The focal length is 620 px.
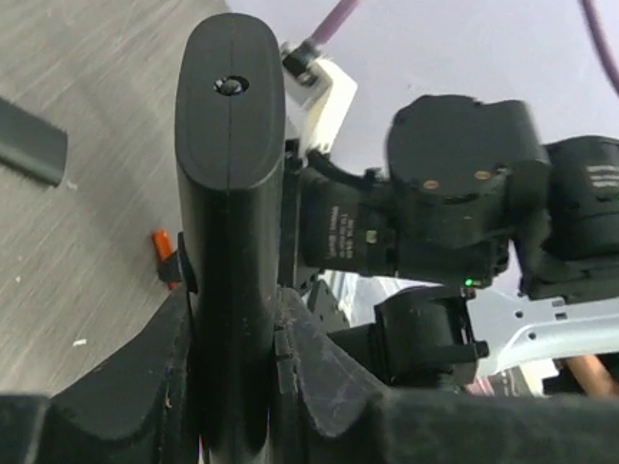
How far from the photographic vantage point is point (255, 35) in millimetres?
91

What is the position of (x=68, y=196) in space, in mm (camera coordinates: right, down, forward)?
(-145, -21, 357)

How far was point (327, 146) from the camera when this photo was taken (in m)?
0.380

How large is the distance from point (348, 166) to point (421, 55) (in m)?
0.162

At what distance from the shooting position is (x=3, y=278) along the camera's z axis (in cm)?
29.7

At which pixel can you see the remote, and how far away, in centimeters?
[228,149], 8.0 centimeters

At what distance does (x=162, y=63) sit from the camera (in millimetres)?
502

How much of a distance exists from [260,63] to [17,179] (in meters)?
0.283

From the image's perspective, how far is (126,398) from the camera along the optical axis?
76 mm

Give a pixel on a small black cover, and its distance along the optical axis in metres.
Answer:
[13, 133], 0.320 metres

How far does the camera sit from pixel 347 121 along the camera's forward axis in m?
0.753

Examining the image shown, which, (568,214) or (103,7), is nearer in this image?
(568,214)

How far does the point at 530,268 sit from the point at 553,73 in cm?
43.7

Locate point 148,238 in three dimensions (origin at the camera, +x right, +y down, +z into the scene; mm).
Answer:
(-111, 4, 417)

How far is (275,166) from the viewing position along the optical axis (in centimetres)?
8.0

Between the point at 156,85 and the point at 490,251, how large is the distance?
29.3 cm

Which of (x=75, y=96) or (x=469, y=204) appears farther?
(x=75, y=96)

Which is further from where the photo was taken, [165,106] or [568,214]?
[165,106]

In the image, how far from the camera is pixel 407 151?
28.7 cm
